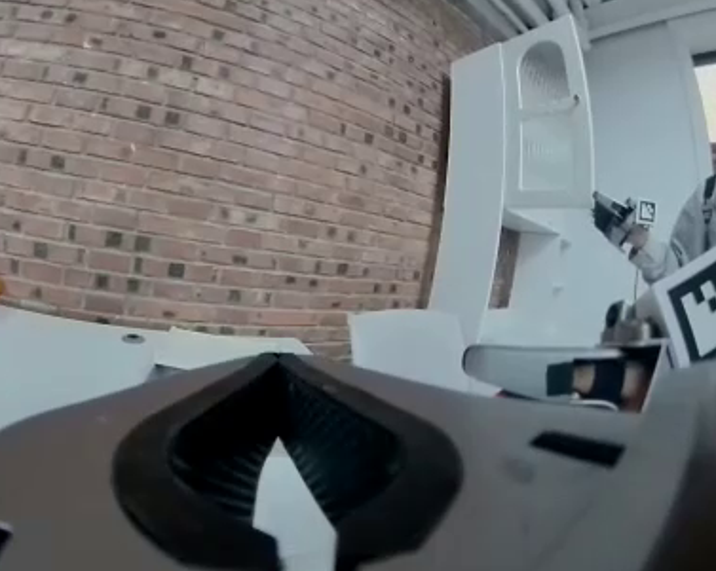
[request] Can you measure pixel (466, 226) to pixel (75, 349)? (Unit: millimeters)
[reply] 1235 millimeters or so.
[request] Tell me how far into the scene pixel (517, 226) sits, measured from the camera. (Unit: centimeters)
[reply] It's roughly 137.6 centimeters from the lens.
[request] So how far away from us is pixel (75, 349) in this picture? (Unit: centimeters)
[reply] Pixel (75, 349) sits about 42.2 centimeters away.
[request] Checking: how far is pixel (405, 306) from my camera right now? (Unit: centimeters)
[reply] Somewhere near 123.0 centimeters.
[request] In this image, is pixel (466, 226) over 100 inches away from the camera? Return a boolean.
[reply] false
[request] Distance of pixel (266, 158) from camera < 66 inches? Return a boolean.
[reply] true
